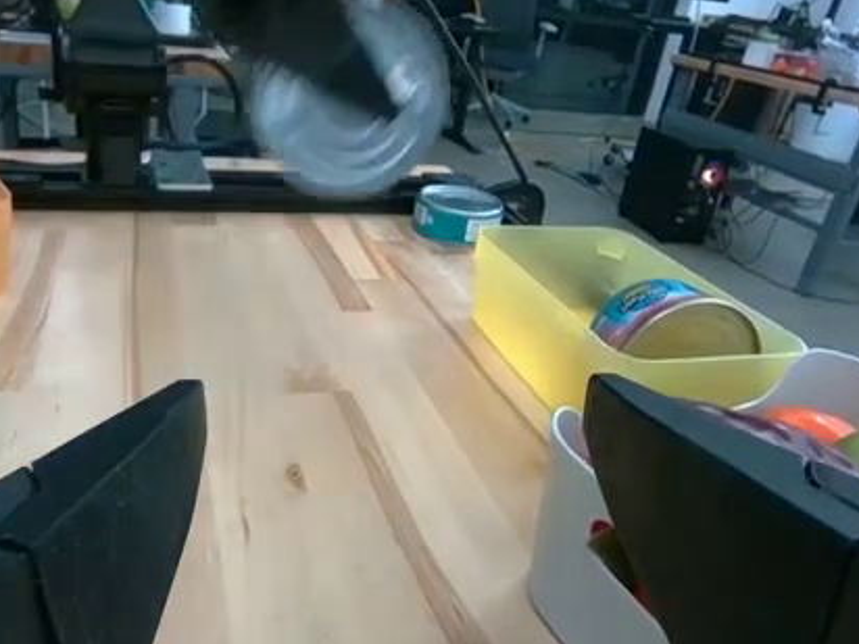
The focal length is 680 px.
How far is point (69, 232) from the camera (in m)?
0.564
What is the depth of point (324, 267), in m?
0.559
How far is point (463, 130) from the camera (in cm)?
452.5
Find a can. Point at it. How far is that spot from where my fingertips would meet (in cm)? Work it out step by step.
Where the fingertips would meet: at (411, 415), depth ≈ 10.9 cm
Can: at (664, 322), depth ≈ 35.8 cm
Forward = object depth − fingertip depth = 35.8 − 10.9 = 24.9 cm
Right of the fingertips ≈ 15.8 cm
Down from the fingertips ≈ -0.7 cm
Distance = √(forward² + right² + down²) = √(24.9² + 15.8² + (-0.7)²) = 29.5 cm
